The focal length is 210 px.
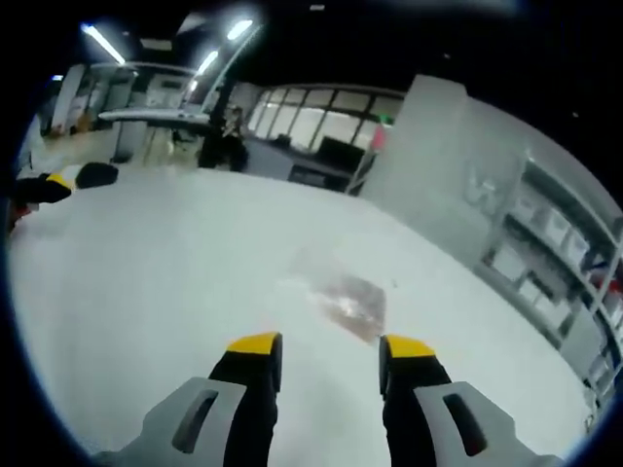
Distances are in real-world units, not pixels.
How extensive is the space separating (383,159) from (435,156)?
70.9 centimetres

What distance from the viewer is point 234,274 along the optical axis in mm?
195

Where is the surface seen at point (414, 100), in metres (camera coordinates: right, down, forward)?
(1.219, -1.934, 2.153)

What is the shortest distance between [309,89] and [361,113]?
1731 millimetres

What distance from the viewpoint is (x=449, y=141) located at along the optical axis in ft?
6.716

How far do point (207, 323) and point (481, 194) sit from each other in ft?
8.944

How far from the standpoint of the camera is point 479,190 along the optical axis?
1926 mm

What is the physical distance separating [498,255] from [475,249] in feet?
3.587

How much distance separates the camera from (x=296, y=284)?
0.743 feet

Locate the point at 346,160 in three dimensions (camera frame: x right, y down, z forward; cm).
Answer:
(29.0, -113.4, 270.7)

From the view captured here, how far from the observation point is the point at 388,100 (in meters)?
2.912

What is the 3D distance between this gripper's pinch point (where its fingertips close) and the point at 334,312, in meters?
0.086

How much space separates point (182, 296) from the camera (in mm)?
141

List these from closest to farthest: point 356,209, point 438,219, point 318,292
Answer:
point 318,292 < point 356,209 < point 438,219

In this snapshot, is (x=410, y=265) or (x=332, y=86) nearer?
(x=410, y=265)

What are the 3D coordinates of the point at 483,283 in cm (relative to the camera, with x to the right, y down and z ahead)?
(65.9, 17.6, 66.4)

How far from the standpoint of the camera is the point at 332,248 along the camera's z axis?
1.147 feet

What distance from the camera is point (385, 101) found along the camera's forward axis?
9.656 feet

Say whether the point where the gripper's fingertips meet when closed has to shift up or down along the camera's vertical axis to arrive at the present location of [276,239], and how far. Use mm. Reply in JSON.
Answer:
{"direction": "up", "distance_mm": 58}

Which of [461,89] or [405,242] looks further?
[461,89]

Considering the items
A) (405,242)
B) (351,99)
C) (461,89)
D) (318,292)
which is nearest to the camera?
(318,292)

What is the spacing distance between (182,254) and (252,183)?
36.0 cm

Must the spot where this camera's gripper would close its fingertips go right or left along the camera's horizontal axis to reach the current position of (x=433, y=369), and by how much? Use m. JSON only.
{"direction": "right", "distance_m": 0.033}

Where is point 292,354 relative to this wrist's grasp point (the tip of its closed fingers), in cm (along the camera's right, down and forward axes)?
(-3.7, 3.5, 1.8)

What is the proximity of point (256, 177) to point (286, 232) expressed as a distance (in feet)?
1.050

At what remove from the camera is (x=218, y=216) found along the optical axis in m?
0.281

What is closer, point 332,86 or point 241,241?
point 241,241
